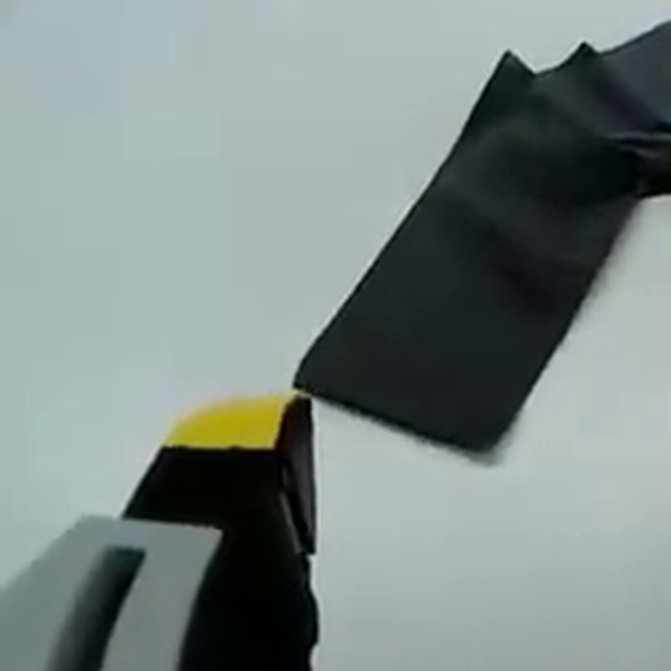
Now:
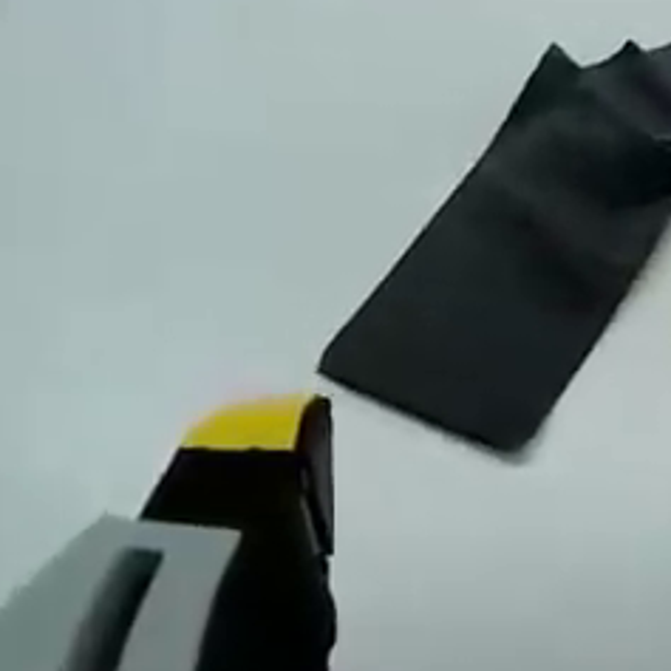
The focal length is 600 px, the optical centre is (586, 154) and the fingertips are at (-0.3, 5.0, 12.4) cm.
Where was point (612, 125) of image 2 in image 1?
[568, 129]
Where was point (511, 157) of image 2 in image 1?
[468, 167]
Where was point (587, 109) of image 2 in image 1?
[542, 114]
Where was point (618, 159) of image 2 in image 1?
[575, 162]
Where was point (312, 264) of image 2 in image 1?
[283, 282]
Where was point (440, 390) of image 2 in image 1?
[410, 397]
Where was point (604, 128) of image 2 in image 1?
[560, 132]
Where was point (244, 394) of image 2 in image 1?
[224, 397]
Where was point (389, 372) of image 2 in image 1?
[362, 381]
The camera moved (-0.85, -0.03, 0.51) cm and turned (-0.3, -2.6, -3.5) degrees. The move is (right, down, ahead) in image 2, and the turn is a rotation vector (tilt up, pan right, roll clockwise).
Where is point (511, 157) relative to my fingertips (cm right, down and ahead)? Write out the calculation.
In image 1: (468, 167)
Lens distortion: too large to triangulate
Estimated depth ≈ 29.9 cm
Right of the camera = (x − centre x) × depth / focal length = (511 − 586) × 29.9 / 600 = -3.7 cm
Down from the camera = (y − centre y) × depth / focal length = (157 − 154) × 29.9 / 600 = 0.1 cm
From the fingertips = (right, down, depth) − fingertips = (-3.7, 0.1, 29.9) − (-0.3, 5.0, 12.4) = (-3.4, -4.9, 17.5) cm
Between the fingers? no
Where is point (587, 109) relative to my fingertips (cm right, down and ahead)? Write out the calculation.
In image 1: (542, 114)
Lens distortion: small
Without the rotation = (542, 114) rotated by (0.3, 2.6, 3.5) degrees = (572, 109)
Disparity in x = 572 − 587 = -15 px
Pixels from centre = 572 − 586 = -14 px
Depth = (focal length × move right − pixels from centre × move ahead) / disparity = (600 × (-0.85) − (-14) × 0.51) / (-15) = (-510 − (-7.14)) / (-15) = -502.86 / (-15) = 33.5 cm
Right of the camera = (x − centre x) × depth / focal length = (587 − 586) × 33.5 / 600 = 0.1 cm
Down from the camera = (y − centre y) × depth / focal length = (109 − 154) × 33.5 / 600 = -2.5 cm
From the fingertips = (right, down, depth) − fingertips = (0.1, -2.5, 33.5) − (-0.3, 5.0, 12.4) = (0.4, -7.5, 21.1) cm
Between the fingers? no
